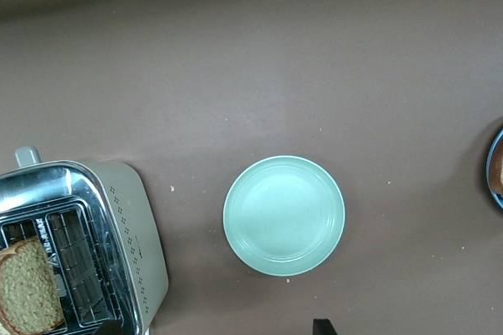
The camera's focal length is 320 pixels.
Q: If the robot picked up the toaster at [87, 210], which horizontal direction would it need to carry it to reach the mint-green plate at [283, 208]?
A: right
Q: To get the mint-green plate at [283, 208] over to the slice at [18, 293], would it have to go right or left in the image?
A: left
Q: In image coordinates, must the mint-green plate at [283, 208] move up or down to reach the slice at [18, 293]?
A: down
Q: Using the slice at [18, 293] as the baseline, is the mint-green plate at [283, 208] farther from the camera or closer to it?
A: farther
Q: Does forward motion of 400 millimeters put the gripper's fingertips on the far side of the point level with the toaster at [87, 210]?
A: yes
